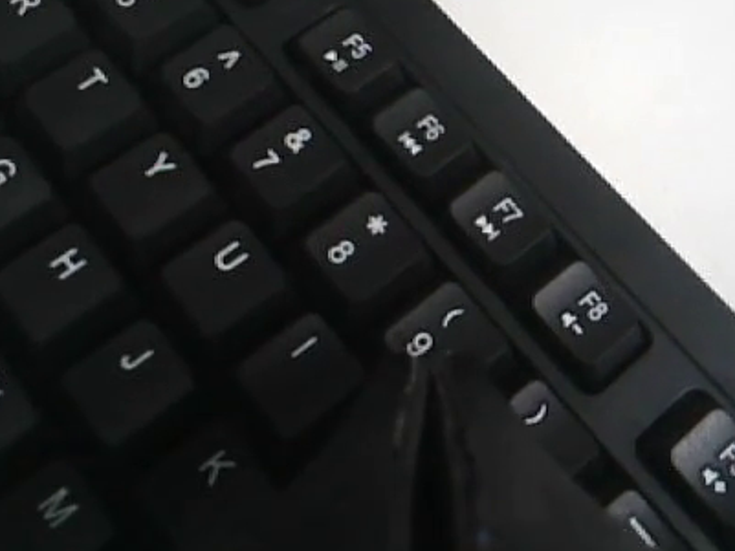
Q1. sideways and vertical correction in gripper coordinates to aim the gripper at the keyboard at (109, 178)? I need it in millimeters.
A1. You'd move 49 mm left and 30 mm up.

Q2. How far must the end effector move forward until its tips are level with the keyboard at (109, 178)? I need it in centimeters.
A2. Something like 3 cm.

